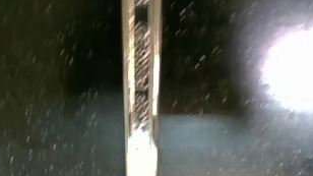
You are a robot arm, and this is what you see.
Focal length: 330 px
Camera distance of the spot at (214, 67) (metres)? Just the number.
0.121
Camera distance of the spot at (80, 169) (metres)? Just the number.
0.137
Camera distance of the spot at (22, 122) (metres)? Just the number.
0.131
Camera distance of the spot at (312, 21) (metres)? Just the number.
0.114
Camera distance of the spot at (31, 102) (metres)? Just the number.
0.127
